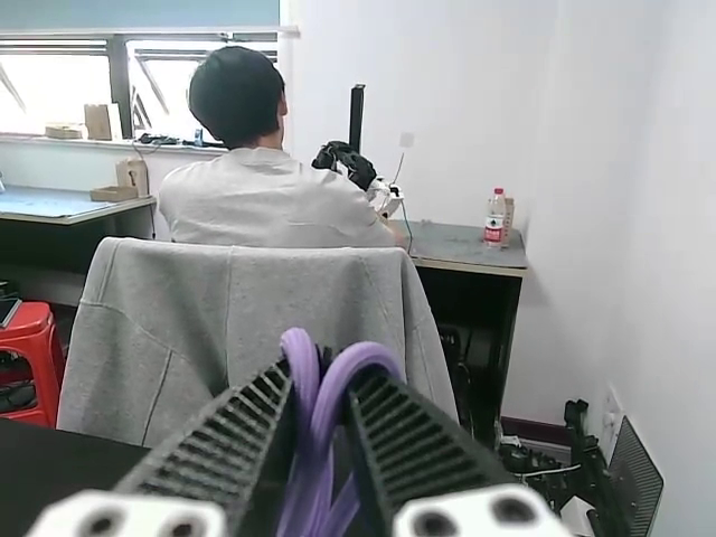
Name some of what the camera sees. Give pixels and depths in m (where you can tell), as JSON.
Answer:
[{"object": "strap", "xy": [326, 392]}, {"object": "desk", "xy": [448, 239], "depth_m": 1.969}, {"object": "bottle", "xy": [492, 218], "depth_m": 1.921}]

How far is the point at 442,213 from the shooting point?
86.94 inches

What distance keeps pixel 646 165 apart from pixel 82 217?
7.326 ft

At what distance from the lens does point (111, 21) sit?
2628 mm

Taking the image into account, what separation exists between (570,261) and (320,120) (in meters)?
1.206

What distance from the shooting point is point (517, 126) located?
6.568ft

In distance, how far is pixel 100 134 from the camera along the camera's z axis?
2835 mm

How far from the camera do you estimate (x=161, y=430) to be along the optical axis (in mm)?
769

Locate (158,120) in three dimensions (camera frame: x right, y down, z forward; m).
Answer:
(-1.064, -0.784, 2.784)

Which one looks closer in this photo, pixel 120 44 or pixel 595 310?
pixel 595 310

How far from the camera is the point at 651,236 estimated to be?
4.521ft

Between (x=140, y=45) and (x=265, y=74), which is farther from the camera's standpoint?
(x=140, y=45)

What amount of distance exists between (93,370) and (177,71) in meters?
2.283

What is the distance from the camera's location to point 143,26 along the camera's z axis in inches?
101.67

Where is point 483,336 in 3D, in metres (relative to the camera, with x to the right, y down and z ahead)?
(0.521, 0.290, 1.987)

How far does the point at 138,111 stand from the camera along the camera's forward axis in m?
2.802

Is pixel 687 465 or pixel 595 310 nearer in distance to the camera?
pixel 687 465

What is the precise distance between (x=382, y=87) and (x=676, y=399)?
1.585 metres
